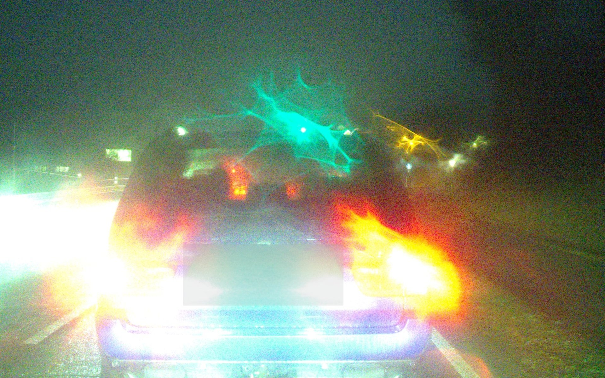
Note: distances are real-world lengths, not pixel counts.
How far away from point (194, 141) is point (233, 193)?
1.26ft

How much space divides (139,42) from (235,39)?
47cm

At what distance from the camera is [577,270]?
15984 millimetres

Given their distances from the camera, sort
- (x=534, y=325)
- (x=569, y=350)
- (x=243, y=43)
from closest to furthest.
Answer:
(x=243, y=43) → (x=569, y=350) → (x=534, y=325)

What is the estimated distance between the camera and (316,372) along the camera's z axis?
5.23m

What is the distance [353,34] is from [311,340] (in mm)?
1493

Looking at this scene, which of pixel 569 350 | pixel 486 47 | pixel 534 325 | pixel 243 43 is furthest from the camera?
pixel 486 47

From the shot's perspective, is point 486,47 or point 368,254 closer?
point 368,254

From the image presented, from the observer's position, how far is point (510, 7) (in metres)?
36.2

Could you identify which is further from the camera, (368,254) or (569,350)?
(569,350)

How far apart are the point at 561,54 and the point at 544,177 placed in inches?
177

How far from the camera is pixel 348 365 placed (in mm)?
5242

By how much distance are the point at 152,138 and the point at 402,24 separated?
140cm

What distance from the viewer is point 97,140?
5279 mm

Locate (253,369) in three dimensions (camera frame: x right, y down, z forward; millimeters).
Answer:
(-227, 888, 5229)

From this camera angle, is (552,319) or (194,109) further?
(552,319)

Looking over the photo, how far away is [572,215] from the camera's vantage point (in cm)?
2760

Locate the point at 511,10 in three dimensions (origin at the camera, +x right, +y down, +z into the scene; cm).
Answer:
(705, -578, 3604)

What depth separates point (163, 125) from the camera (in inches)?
213

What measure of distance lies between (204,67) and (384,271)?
1350mm

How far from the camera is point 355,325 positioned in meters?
5.29

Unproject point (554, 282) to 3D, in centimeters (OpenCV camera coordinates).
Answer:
(322, 122, 1368)

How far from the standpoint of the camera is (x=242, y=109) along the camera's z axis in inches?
212
